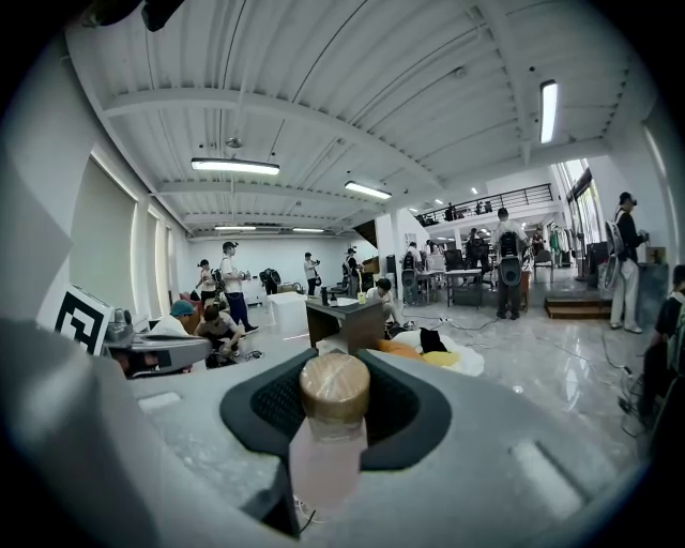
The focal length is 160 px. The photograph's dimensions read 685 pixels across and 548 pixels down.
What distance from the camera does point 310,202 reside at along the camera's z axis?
400.0 centimetres

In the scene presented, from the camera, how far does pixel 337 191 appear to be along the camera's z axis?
3.489 meters

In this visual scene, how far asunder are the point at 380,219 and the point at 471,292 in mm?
3327

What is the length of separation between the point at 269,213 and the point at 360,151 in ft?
10.484

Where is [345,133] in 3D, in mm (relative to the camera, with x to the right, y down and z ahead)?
(81, -1575, 1558)

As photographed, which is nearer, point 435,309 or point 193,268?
point 435,309

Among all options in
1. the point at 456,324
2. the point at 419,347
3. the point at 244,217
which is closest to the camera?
the point at 419,347

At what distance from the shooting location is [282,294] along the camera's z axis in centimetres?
378.0

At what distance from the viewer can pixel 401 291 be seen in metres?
4.171

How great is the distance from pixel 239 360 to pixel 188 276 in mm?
4049

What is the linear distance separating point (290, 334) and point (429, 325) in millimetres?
2362

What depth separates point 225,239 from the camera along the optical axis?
15.319 ft

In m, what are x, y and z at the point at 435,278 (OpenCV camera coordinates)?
(2.503, 0.272, 3.807)

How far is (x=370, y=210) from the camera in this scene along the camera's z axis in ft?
15.587

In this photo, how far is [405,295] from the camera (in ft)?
12.177

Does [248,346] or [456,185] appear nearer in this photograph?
[248,346]

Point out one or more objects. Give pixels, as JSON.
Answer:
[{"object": "small pinkish bottle", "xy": [333, 429]}]

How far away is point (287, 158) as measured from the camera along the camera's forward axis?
2162 millimetres
